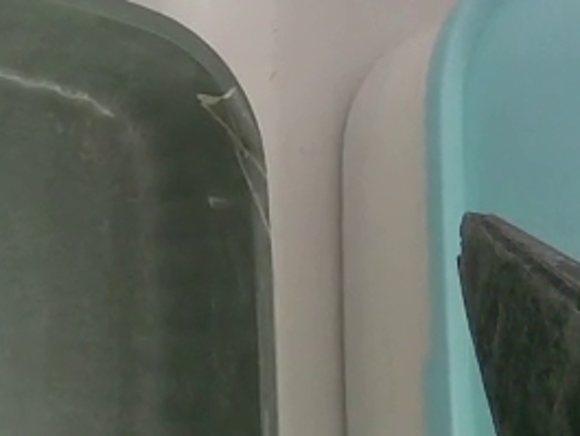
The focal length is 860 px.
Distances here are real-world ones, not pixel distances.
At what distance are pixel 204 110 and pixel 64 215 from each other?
0.071 metres

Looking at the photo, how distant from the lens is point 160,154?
1.147 feet

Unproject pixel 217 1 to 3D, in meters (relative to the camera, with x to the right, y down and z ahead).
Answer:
(-0.034, -0.101, 0.389)

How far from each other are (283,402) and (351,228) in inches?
3.43

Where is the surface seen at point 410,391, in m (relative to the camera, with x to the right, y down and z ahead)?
(0.048, 0.070, 0.363)

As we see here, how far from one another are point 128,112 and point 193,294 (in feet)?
0.257

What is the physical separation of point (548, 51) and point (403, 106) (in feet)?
0.209

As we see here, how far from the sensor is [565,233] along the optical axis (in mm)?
328

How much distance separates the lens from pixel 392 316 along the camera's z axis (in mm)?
377

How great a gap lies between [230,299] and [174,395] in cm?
5.2

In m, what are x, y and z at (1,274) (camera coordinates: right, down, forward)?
(-0.110, 0.022, 0.319)

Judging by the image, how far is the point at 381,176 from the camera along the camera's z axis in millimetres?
390

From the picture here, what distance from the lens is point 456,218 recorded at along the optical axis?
1.145 ft

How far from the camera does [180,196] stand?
1.140 ft

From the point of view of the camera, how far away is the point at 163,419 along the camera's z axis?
0.355 metres

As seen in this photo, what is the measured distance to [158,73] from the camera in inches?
12.53

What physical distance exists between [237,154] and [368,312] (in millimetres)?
116

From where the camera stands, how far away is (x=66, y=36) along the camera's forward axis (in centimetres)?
29.5
